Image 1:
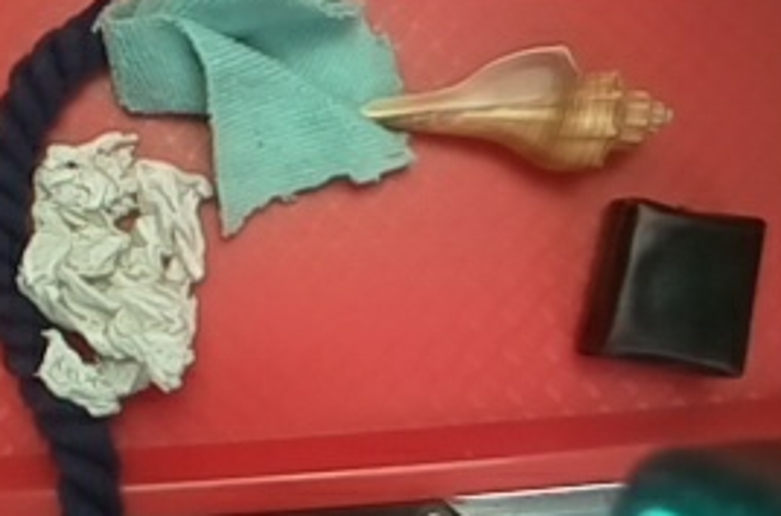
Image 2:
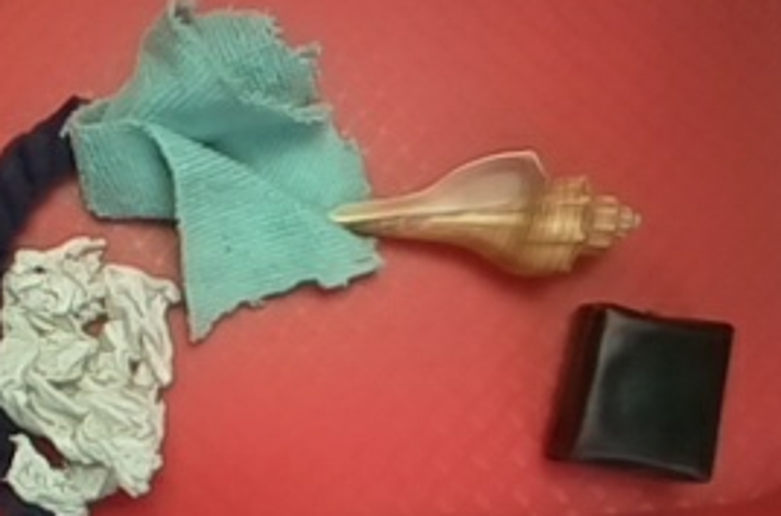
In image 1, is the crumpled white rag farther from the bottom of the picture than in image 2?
Yes
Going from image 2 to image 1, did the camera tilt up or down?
Down
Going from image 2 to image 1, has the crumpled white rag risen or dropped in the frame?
Risen
